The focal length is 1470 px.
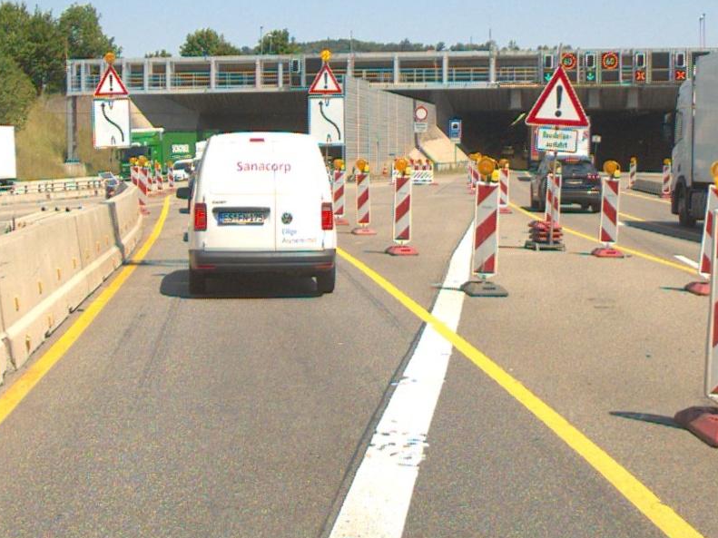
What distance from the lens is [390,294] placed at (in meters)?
17.1

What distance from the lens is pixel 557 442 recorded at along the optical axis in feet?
27.0

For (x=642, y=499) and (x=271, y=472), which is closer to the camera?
(x=642, y=499)

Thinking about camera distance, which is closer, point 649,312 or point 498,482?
point 498,482

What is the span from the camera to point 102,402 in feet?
31.8

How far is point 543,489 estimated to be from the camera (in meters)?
7.11

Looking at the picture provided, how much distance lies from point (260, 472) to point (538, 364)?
14.4ft

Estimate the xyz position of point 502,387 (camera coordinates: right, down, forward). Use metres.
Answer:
(0.97, 0.77, 10.11)

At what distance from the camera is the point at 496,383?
1034 cm

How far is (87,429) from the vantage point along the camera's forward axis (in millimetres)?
8597

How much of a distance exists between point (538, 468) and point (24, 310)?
5501 millimetres

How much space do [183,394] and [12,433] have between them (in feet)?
5.89

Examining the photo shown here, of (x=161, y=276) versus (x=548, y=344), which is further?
(x=161, y=276)

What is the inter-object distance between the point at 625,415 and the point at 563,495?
7.73 feet

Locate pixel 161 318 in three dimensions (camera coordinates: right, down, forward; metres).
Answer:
(-1.96, 0.47, 14.49)

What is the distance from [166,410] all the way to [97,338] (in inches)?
145

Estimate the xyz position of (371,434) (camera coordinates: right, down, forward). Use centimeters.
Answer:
(7, 91, 858)

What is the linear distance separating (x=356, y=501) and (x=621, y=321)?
26.6 feet

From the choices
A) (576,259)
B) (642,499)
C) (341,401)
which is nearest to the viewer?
(642,499)

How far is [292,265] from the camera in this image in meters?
16.3

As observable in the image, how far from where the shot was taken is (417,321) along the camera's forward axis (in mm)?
14149

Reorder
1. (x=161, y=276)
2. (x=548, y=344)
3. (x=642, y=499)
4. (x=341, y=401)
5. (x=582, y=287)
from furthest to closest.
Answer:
(x=161, y=276)
(x=582, y=287)
(x=548, y=344)
(x=341, y=401)
(x=642, y=499)

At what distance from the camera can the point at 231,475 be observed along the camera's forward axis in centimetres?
732
